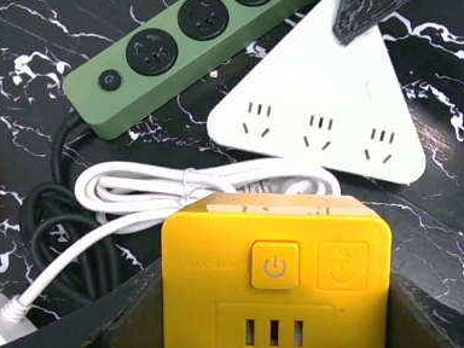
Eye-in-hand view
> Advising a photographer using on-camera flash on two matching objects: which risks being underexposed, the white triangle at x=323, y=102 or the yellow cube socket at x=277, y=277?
the white triangle
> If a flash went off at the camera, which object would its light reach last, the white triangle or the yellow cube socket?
the white triangle
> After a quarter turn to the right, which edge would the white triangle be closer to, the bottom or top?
bottom
